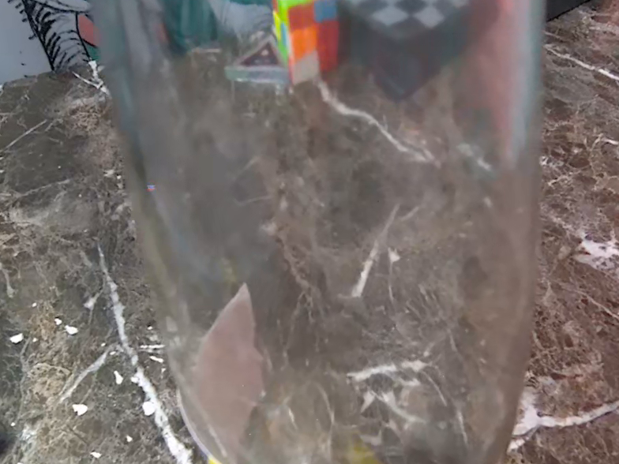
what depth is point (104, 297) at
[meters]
0.322 m
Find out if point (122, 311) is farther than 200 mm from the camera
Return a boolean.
true
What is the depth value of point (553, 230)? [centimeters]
31.5 cm
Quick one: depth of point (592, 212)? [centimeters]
32.1 cm
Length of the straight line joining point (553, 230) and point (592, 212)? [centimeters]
2.9 cm
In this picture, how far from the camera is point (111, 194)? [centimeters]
39.6 cm
